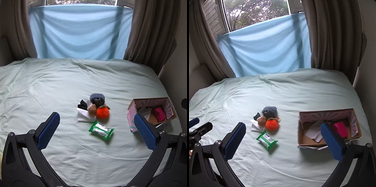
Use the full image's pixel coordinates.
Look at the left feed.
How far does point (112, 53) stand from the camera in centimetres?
102.7

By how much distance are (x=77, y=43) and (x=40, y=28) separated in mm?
554

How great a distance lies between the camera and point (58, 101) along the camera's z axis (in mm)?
533

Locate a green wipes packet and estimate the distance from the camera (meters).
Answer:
(101, 129), 0.412 meters

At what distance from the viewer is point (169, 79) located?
2.358 ft

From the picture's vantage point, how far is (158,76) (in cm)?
91.9

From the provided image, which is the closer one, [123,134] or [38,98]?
[123,134]

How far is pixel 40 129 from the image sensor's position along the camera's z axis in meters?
0.076

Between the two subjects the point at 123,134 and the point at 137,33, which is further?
the point at 137,33

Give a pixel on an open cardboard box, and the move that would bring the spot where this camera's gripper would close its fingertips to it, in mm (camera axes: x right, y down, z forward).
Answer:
[167, 103], offset (514, 49, 327)

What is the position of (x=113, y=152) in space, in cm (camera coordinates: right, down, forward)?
(9.5, 29.5, 36.3)

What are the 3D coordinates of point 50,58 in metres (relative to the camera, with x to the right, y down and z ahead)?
(-0.473, -0.374, 0.840)

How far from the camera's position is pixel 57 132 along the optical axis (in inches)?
16.14

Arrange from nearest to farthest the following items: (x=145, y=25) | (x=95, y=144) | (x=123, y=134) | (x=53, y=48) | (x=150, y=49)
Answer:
(x=95, y=144)
(x=123, y=134)
(x=145, y=25)
(x=150, y=49)
(x=53, y=48)

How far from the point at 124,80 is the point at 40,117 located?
2.206 feet

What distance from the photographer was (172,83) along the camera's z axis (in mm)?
678

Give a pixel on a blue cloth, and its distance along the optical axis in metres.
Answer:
[77,33], 0.832 metres

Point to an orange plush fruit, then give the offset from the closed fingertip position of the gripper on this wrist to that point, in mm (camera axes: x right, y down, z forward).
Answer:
[103,113], offset (44, 76, 326)

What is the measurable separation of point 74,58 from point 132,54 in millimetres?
601

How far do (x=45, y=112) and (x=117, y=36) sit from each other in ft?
3.380

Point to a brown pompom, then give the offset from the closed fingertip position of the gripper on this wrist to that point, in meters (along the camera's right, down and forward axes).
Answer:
(92,109), offset (-0.012, 0.056, 0.316)

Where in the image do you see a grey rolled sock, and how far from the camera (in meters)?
[97, 98], 0.488 meters

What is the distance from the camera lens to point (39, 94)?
54.8cm
